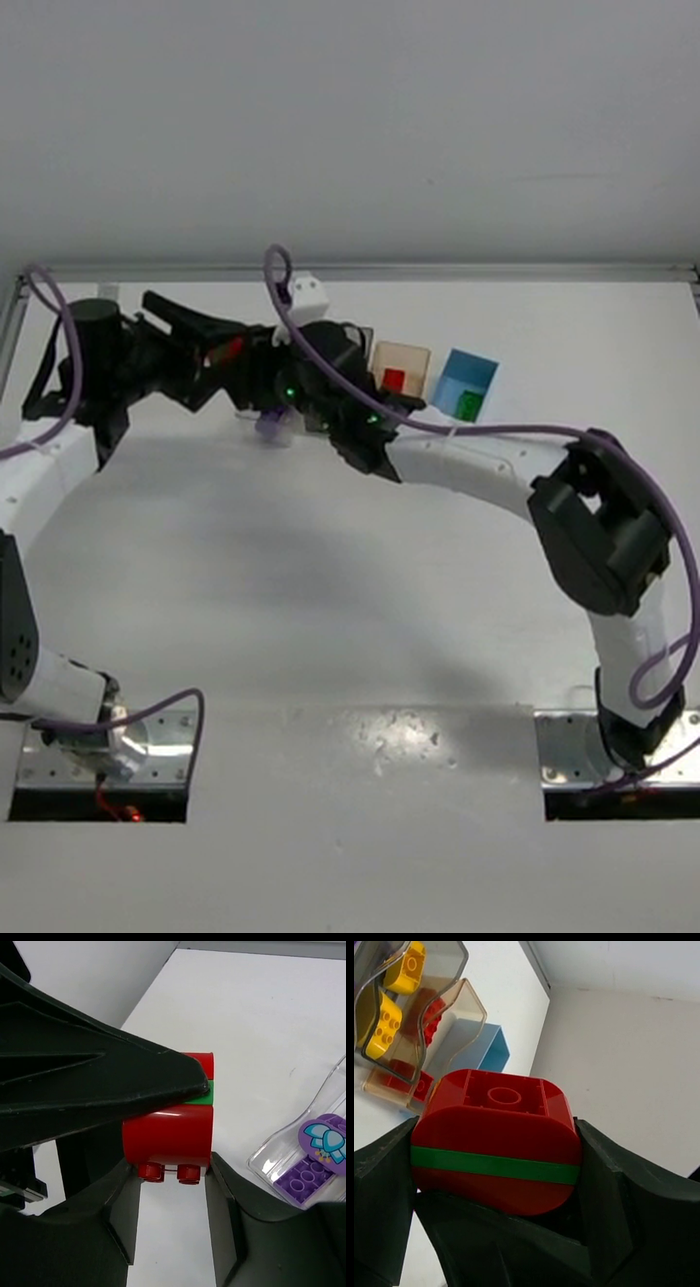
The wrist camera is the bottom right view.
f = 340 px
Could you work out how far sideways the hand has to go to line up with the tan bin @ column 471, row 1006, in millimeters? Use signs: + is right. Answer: -44
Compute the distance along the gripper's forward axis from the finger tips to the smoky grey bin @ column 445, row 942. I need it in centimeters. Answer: 26.5
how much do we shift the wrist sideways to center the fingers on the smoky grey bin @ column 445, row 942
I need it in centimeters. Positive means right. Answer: -6.3
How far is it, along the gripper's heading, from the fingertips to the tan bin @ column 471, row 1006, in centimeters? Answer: 26.8
